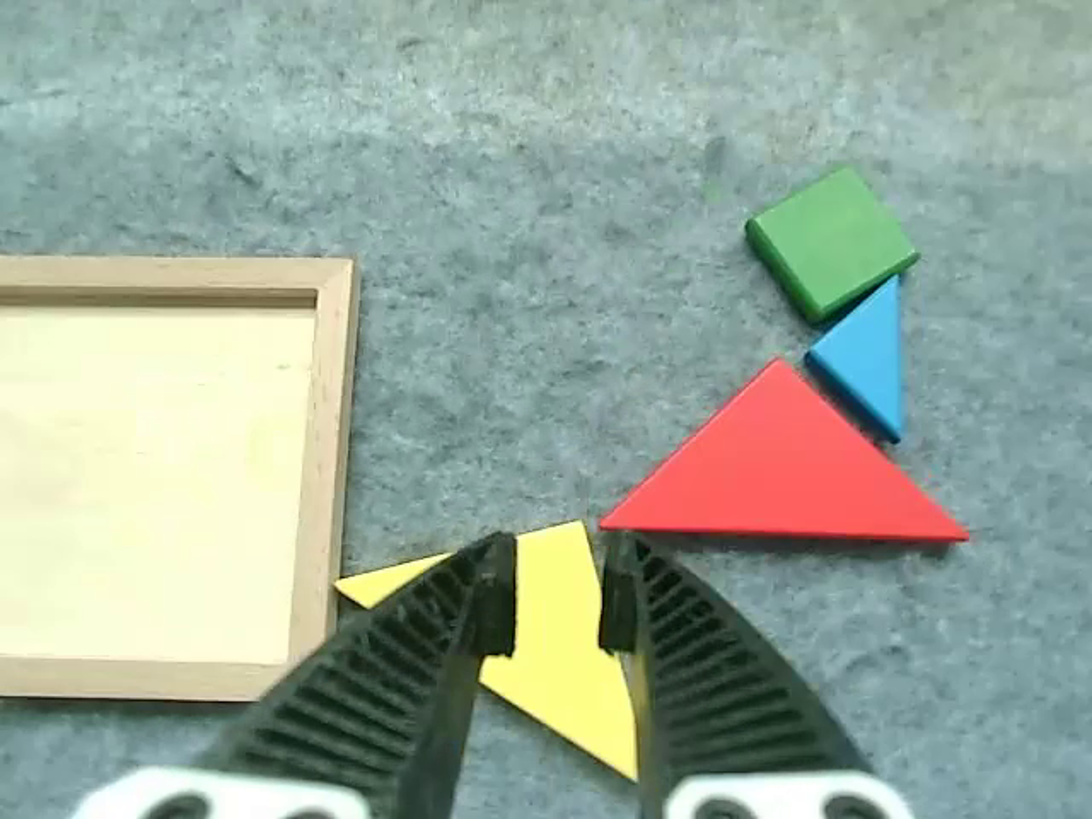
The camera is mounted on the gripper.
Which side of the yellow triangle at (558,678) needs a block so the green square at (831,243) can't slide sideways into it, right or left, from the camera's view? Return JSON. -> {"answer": "right"}
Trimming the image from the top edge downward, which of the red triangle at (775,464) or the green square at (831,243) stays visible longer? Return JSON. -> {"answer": "the red triangle"}
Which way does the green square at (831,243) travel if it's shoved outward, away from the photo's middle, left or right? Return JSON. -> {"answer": "right"}
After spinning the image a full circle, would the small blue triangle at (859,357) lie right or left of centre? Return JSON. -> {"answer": "right"}
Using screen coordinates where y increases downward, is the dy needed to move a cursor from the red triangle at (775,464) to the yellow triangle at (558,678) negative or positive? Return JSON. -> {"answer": "positive"}
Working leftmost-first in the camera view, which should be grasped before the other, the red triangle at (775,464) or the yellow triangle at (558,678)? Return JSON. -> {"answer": "the yellow triangle"}
